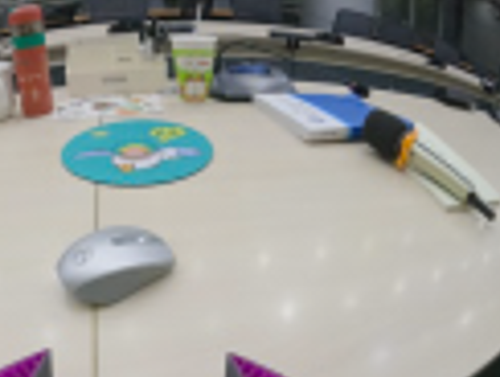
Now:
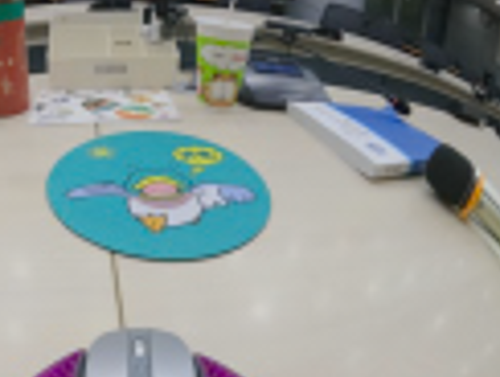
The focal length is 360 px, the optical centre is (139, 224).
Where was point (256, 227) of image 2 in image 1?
[195, 168]
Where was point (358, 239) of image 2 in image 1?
[278, 176]
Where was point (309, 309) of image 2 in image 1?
[221, 210]
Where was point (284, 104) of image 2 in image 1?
[250, 96]
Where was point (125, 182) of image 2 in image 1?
[112, 148]
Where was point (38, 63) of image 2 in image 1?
[59, 78]
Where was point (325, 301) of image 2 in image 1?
[235, 206]
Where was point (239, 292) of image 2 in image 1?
[173, 201]
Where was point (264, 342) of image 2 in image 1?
[183, 223]
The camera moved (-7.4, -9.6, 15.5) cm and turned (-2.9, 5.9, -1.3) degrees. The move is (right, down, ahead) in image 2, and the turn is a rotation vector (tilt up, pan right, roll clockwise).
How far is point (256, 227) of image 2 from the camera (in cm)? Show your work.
Same point in image 1: (195, 168)
Lens distortion: small
Without the rotation = (195, 168) rotated by (2.9, -5.9, 1.3) degrees = (159, 151)
Parallax in x = 159 - 256 = -97 px
Pixels from centre = 159 - 139 = 20 px
Depth = (focal length × move right - pixels from centre × move ahead) / parallax = (360 × (-7.4) - 20 × 15.5) / (-97) = (-2664 - 310) / (-97) = -2974 / (-97) = 30.7 cm
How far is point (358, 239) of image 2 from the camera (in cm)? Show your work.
Same point in image 1: (278, 176)
Lens distortion: too large to triangulate
Depth ≈ 29.9 cm
